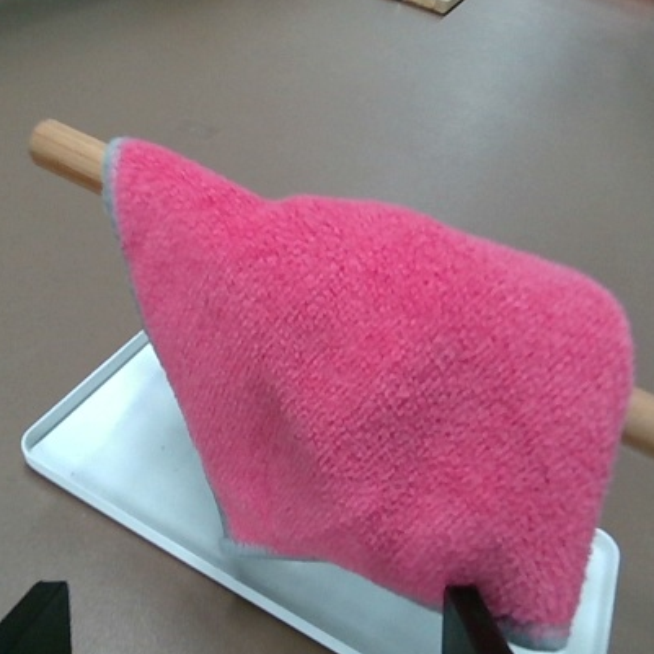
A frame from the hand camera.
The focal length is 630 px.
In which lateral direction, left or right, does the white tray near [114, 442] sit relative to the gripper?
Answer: left
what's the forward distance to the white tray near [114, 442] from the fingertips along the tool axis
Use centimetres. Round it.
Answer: 11
